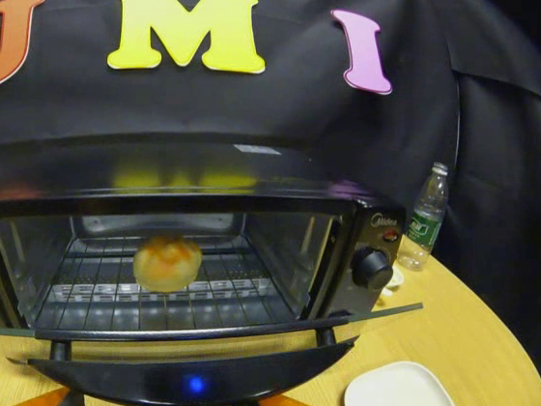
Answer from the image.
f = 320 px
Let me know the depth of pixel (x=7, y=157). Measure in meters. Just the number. 0.443
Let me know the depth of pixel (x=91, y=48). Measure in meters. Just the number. 0.470
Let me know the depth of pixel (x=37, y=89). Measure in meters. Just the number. 0.442
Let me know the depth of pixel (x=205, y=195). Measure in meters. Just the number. 0.167
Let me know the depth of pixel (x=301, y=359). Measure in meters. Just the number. 0.124
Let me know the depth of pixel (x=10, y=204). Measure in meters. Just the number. 0.127
